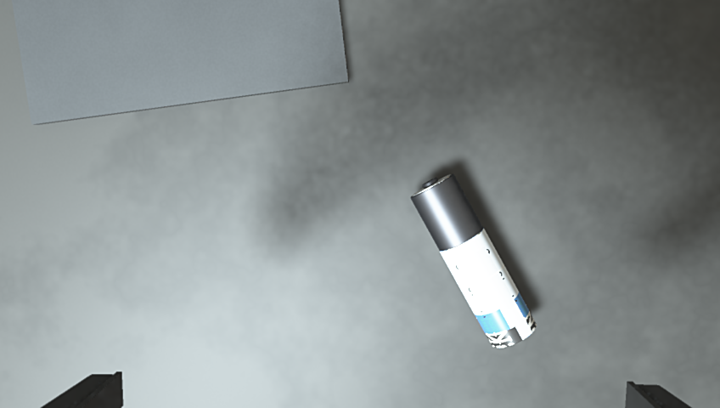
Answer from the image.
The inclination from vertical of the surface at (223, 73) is 90°.
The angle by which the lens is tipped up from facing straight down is 7°.
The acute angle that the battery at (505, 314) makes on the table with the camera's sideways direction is 61°.
